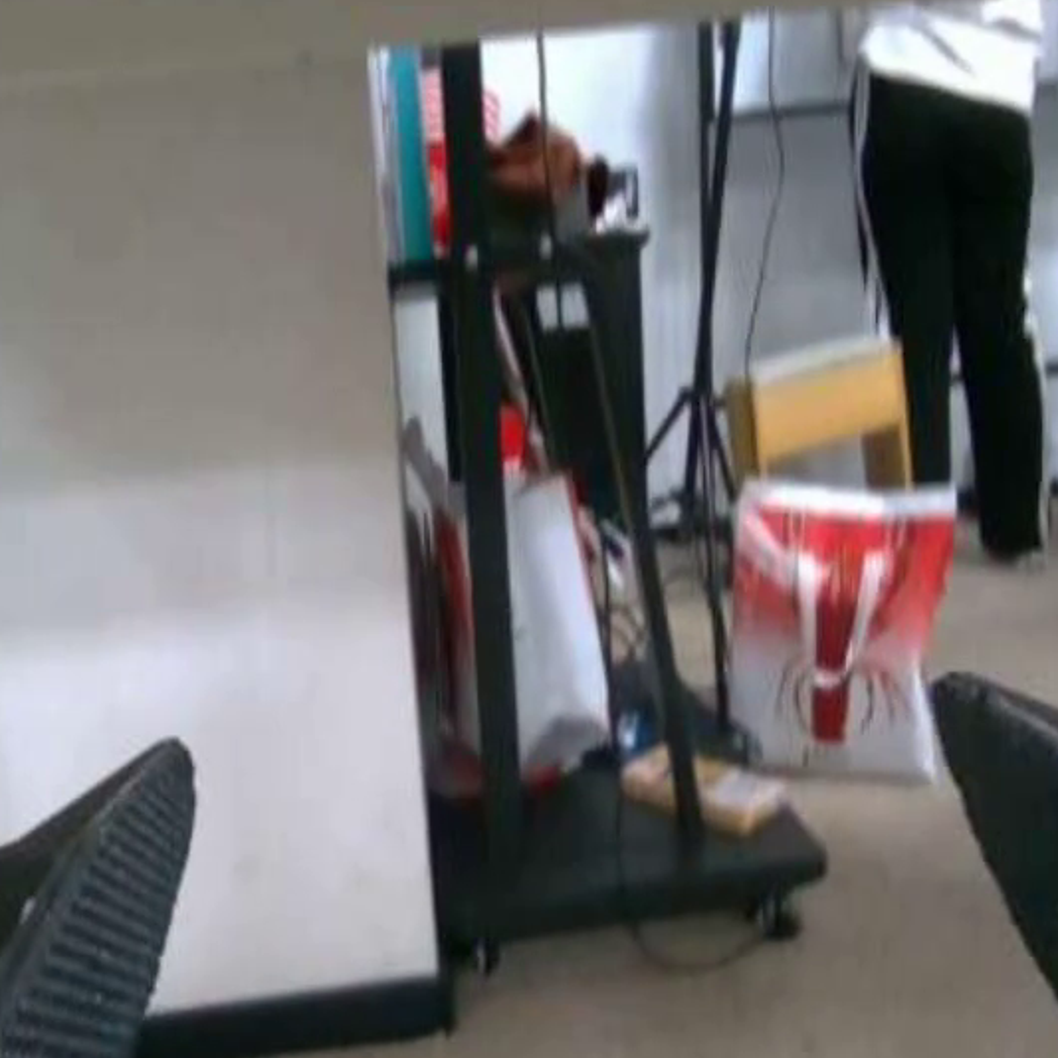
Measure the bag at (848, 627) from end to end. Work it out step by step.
True size ≈ 25.4 cm
Opposite edges: (734, 619), (927, 634)
Size in the image = sqrt((927 - 734)^2 + (634 - 619)^2) = 194 px
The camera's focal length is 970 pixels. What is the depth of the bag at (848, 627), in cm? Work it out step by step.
Distance = focal length * true size / size in the image = 970 * 25.4 / 194 = 127.0 cm
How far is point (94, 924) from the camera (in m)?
0.092
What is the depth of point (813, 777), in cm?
138.5
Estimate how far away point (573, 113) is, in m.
2.652
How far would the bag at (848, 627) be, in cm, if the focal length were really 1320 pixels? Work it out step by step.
Distance = focal length * true size / size in the image = 1320 * 25.4 / 194 = 172.8 cm
